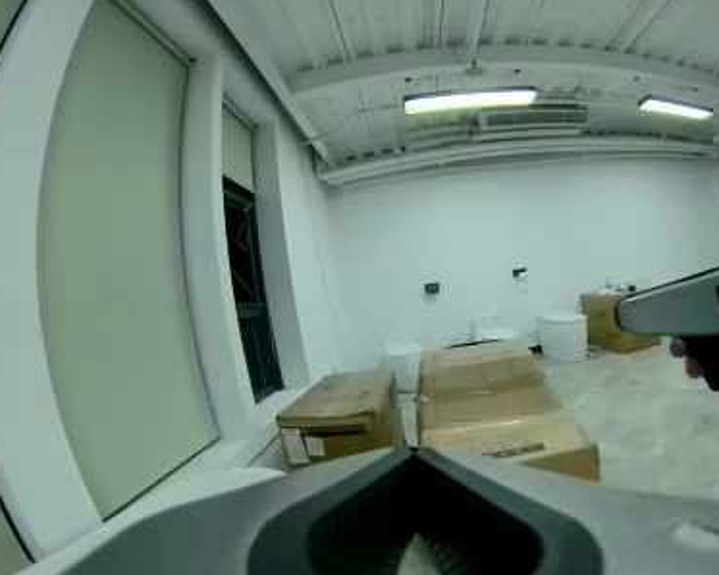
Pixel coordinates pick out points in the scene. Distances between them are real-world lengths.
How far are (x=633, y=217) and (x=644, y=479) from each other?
141.04 inches

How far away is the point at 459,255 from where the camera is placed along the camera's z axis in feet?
10.56

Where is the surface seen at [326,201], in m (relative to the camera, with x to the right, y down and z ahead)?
(-0.390, -0.992, 3.343)

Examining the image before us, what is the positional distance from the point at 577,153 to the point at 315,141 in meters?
3.16

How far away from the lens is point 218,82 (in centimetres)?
147.1

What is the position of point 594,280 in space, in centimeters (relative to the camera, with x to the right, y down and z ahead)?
(284.3, -11.9, 285.8)

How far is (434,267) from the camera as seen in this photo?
326.6cm

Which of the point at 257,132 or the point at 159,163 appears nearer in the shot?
the point at 159,163

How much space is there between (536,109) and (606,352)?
2669 millimetres

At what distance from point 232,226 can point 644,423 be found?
118.00 inches

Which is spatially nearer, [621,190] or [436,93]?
[436,93]

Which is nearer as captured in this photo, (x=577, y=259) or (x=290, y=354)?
(x=290, y=354)

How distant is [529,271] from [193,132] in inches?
132.43

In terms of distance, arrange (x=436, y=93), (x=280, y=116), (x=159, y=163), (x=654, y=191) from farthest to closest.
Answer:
(x=654, y=191)
(x=280, y=116)
(x=436, y=93)
(x=159, y=163)

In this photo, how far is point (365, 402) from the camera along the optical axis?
1.24 meters

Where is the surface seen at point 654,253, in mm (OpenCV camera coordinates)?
(3825, -517, 2668)

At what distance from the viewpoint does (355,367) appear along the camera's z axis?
312.3cm

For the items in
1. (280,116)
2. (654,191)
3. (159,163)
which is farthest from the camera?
(654,191)

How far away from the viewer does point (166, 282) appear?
1221 millimetres

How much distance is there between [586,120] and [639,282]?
2.02 meters

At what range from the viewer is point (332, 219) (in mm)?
3475

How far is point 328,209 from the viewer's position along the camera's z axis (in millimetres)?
3366

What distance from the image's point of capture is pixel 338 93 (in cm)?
232.9
